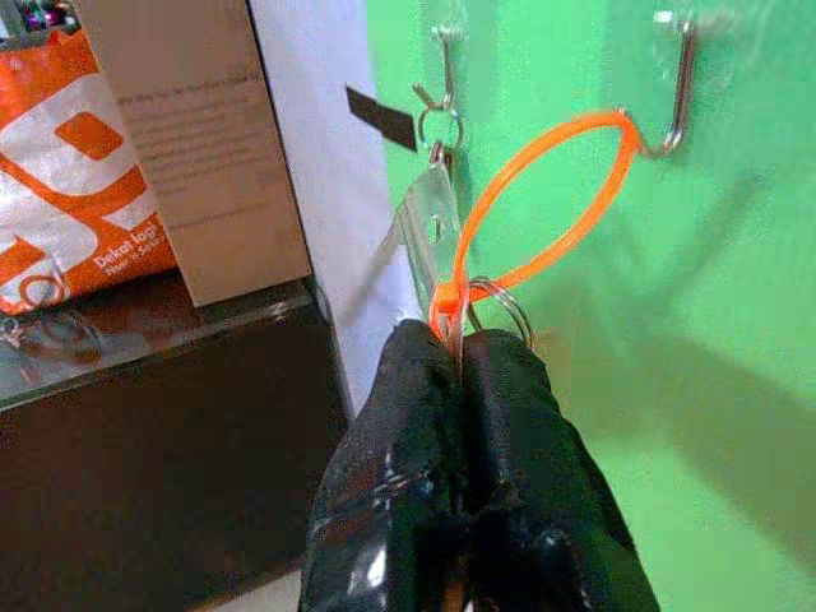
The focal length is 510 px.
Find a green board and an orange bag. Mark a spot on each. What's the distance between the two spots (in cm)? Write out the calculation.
Green board: at (676, 328), depth ~ 13.0 cm
Orange bag: at (80, 228), depth ~ 68.1 cm
Gap in the image plane ~ 52.0 cm
Depth gap = 68.1 - 13.0 = 55.1 cm
Total distance = sqrt(gap in the image plane**2 + depth gap**2) = sqrt(52.0**2 + 55.1**2) = 75.8 cm
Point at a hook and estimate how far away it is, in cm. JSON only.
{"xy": [686, 28], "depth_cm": 10.4}
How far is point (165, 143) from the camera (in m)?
0.568
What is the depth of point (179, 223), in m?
0.610
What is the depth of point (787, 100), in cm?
9.3
